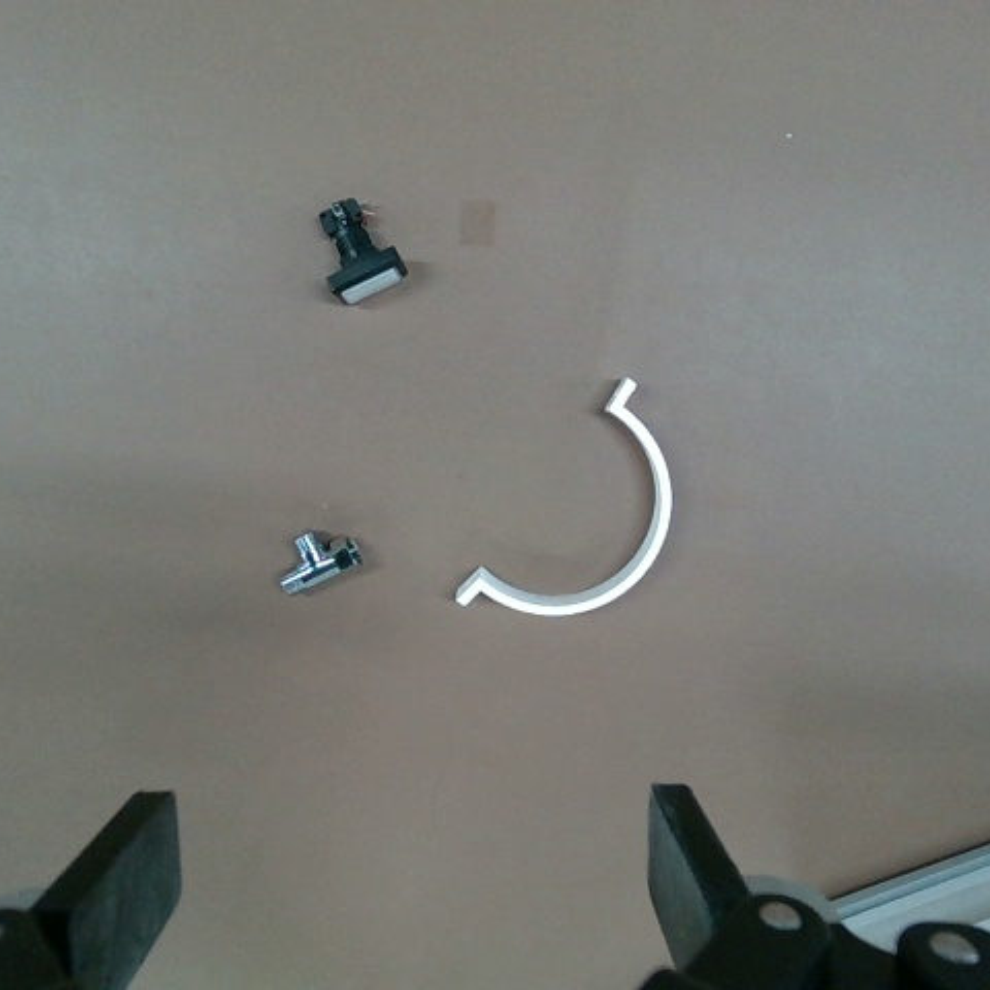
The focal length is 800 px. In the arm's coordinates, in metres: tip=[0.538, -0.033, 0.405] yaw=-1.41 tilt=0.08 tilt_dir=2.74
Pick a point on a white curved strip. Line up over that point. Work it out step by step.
White curved strip: pixel (483, 582)
Going straight down, the gripper lands at: (479, 501)
Offset right in the picture ~ 0.003 m
Offset up in the picture ~ -0.056 m
Picture right, in the arm's axes = (cos(yaw), sin(yaw)) = (cos(-1.41), sin(-1.41)) = (0.160, -0.987)
Picture up, in the arm's axes = (-sin(yaw), cos(yaw)) = (0.987, 0.160)
Move = offset right * picture right + offset up * picture up = 0.003 * (0.160, -0.987) + (-0.056) * (0.987, 0.160) = (-0.055, -0.012) m
Target = tip + move = (0.538, -0.033) + (-0.055, -0.012) = (0.483, -0.045) m
Length of the move = sqrt((-0.055)**2 + (-0.012)**2) = 0.056 m
Lined up before the move (within 0.02 m)? 0.056 >= 0.02, so no
